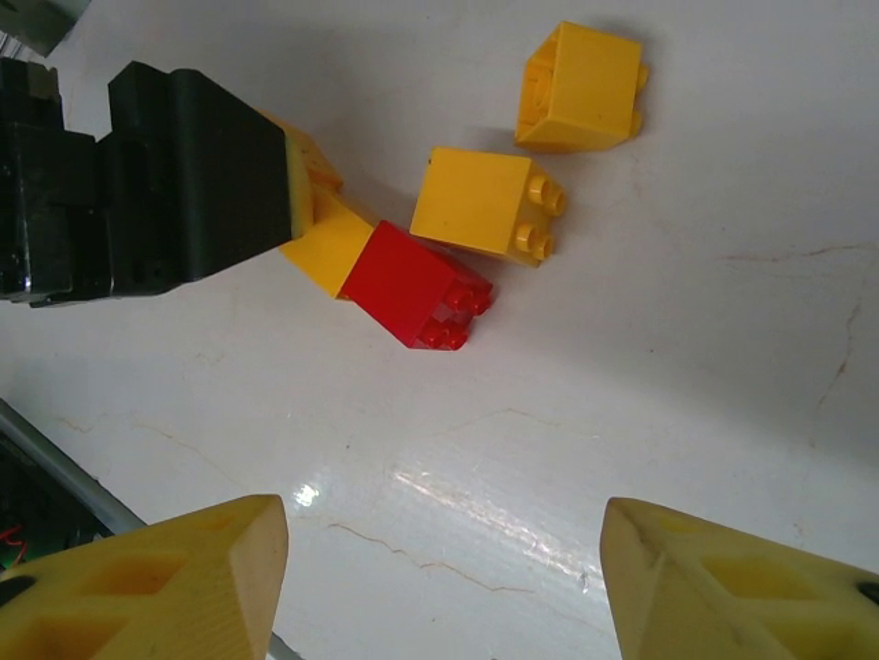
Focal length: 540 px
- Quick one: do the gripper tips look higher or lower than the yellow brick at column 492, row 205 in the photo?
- lower
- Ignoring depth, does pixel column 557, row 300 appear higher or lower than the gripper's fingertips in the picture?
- higher
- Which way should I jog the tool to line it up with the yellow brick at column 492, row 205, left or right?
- right
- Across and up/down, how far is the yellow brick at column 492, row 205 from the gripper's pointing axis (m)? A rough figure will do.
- 0.02 metres to the right / 0.03 metres up
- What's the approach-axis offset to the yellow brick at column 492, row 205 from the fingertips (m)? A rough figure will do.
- 0.11 metres
